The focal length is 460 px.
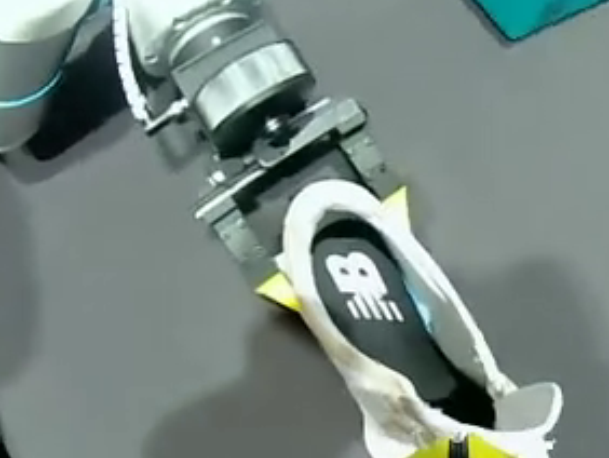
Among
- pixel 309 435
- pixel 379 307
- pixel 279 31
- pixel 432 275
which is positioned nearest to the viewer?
pixel 432 275

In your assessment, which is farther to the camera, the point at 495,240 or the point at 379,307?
the point at 495,240

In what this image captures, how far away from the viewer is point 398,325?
0.976ft

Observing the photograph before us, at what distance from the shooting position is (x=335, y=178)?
35.8 cm

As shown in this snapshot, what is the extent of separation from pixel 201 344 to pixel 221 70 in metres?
0.205

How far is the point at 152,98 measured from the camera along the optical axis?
38.6 cm

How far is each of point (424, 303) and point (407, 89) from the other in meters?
0.185

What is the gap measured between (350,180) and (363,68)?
10.2 cm

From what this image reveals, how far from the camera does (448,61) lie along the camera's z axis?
0.371 m

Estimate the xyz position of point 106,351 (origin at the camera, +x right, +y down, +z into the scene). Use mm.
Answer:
(-172, 93, 351)

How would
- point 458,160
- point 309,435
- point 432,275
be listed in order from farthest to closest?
point 458,160 → point 309,435 → point 432,275

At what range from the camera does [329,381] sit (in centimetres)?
33.2

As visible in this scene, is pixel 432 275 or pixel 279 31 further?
pixel 279 31

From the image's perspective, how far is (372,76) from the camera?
1.224ft

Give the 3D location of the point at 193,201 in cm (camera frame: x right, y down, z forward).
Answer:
(-9.1, -2.3, 36.6)

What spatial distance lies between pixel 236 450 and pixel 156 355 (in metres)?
0.096

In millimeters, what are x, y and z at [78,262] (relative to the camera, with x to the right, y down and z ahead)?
(-201, 23, 367)

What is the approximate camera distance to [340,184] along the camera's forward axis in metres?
0.244

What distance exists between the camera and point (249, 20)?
0.923ft

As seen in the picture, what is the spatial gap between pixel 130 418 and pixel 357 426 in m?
0.189

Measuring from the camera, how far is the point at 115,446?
0.338 metres

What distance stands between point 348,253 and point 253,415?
14.6cm

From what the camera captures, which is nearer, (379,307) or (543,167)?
(379,307)
